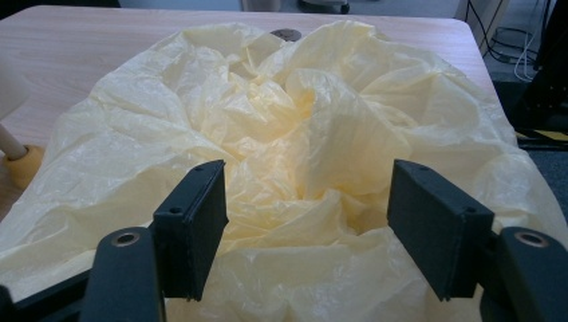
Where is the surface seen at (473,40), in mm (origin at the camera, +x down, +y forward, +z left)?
(-152, 366, -241)

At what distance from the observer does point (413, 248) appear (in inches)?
3.46

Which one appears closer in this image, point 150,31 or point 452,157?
point 452,157

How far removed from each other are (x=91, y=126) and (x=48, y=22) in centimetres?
49.6

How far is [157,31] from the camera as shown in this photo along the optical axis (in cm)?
45.2

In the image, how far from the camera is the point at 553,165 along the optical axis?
0.979 metres

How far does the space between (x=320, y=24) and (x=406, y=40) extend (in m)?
0.124

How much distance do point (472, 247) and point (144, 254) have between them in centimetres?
7.4

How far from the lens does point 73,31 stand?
47.6 centimetres

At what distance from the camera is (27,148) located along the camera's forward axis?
0.238 m

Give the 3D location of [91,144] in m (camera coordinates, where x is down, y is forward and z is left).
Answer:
(-0.010, 0.173, 0.114)

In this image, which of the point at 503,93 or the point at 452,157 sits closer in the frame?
the point at 452,157

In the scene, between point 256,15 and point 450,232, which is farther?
point 256,15

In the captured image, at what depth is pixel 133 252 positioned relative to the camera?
6.1cm

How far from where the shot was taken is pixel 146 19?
49.0cm

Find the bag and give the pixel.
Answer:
(302, 154)

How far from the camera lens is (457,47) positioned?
0.357 meters

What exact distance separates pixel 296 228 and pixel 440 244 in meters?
0.098
